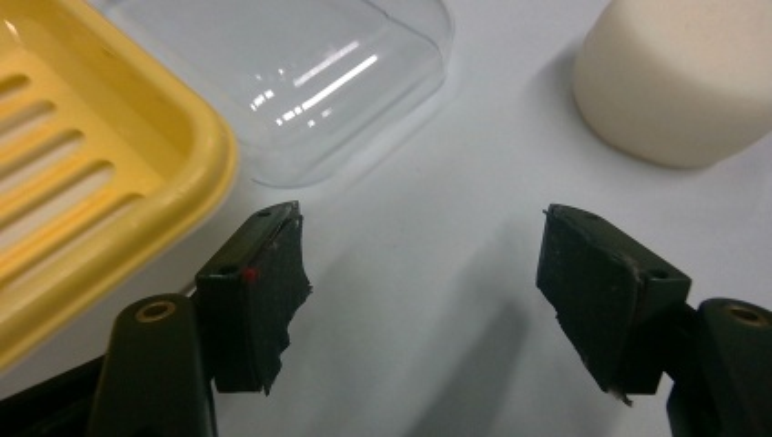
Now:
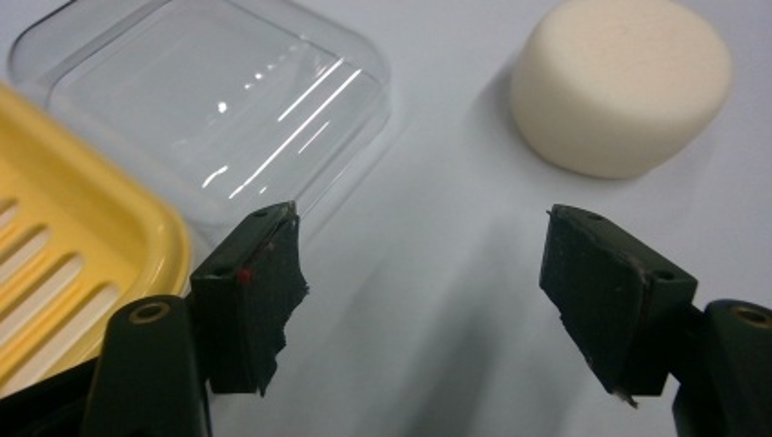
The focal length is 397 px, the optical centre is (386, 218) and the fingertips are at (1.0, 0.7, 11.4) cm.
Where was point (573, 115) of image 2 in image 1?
[649, 85]
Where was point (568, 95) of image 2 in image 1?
[647, 63]
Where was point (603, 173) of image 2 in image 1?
[669, 161]
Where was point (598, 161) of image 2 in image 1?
[667, 142]
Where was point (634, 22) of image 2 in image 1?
[719, 3]
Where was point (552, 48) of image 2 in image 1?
[632, 15]
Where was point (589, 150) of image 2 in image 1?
[660, 128]
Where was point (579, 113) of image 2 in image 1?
[656, 84]
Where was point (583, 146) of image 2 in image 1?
[654, 123]
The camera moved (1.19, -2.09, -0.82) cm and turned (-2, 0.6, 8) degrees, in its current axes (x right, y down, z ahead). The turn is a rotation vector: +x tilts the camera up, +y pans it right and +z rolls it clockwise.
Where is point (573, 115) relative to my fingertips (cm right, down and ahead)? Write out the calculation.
Match in image 1: (649, 85)
Lens distortion: small
Corrected for the turn = (649, 85) rotated by (2, -0.6, -8) degrees = (625, 35)
Parallax in y = 35 − 115 = -80 px
Pixels from centre = 35 − 218 = -183 px
Depth = (focal length × move down − pixels from centre × move ahead) ÷ parallax = (397 × (-2.09) − (-183) × (-0.82)) ÷ (-80) = (-829.73 − 150.06) ÷ (-80) = -979.79 ÷ (-80) = 12.2 cm
Right of the camera = (x − centre x) × depth ÷ focal length = (573 − 386) × 12.2 ÷ 397 = 5.7 cm
Down from the camera = (y − centre y) × depth ÷ focal length = (115 − 218) × 12.2 ÷ 397 = -3.2 cm
From the fingertips = (right, down, depth) − fingertips = (5.7, -3.2, 12.2) − (1.0, 0.7, 11.4) = (4.7, -3.9, 0.8) cm
Is that point where the fingertips would close? no
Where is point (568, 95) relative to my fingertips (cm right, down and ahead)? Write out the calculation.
Match in image 1: (647, 63)
Lens distortion: small
Corrected for the turn = (647, 63) rotated by (2, -0.6, -8) degrees = (620, 13)
Parallax in y = 13 − 95 = -82 px
Pixels from centre = 13 − 218 = -205 px
Depth = (focal length × move down − pixels from centre × move ahead) ÷ parallax = (397 × (-2.09) − (-205) × (-0.82)) ÷ (-82) = (-829.73 − 168.1) ÷ (-82) = -997.83 ÷ (-82) = 12.2 cm
Right of the camera = (x − centre x) × depth ÷ focal length = (568 − 386) × 12.2 ÷ 397 = 5.6 cm
Down from the camera = (y − centre y) × depth ÷ focal length = (95 − 218) × 12.2 ÷ 397 = -3.8 cm
From the fingertips = (right, down, depth) − fingertips = (5.6, -3.8, 12.2) − (1.0, 0.7, 11.4) = (4.6, -4.5, 0.8) cm
Is that point where the fingertips would close? no
